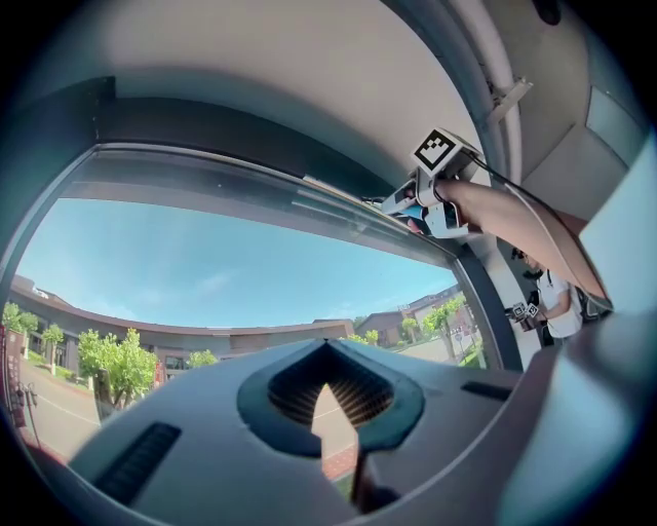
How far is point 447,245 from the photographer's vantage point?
73.7 cm

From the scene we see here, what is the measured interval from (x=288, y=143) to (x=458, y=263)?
1.223 meters

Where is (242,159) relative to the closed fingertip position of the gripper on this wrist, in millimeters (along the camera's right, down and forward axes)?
(-155, -238, 112)

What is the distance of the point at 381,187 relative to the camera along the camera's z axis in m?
0.389

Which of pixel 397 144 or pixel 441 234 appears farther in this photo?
pixel 397 144

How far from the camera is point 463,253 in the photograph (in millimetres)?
874

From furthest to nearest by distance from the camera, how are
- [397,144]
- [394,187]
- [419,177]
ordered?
[394,187]
[397,144]
[419,177]

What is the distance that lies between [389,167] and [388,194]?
0.261ft

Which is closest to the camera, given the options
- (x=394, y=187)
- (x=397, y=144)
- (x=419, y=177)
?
(x=419, y=177)

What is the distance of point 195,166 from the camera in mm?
199

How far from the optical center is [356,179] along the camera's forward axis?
1.129 feet

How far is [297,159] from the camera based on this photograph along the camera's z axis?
0.267m

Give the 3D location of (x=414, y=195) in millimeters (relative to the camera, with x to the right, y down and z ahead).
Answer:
(147, -114, 223)

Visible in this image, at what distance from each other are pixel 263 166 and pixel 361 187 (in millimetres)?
235

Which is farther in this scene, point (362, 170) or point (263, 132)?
point (362, 170)

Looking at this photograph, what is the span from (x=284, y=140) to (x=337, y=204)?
0.182 m

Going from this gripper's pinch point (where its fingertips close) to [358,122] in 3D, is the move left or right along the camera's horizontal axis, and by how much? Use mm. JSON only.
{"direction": "right", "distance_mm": 59}

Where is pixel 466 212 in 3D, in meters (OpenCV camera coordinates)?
(0.208, -0.077, 0.174)

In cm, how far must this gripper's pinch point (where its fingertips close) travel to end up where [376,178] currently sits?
40.7

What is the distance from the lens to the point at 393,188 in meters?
0.414

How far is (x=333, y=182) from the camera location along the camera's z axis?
31.6 cm

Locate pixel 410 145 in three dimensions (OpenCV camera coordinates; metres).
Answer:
(0.204, -0.289, 0.291)

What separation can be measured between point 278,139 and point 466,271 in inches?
49.39

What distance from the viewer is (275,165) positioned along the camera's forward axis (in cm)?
25.2

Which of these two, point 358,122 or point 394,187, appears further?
point 394,187

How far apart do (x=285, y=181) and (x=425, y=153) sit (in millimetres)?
249
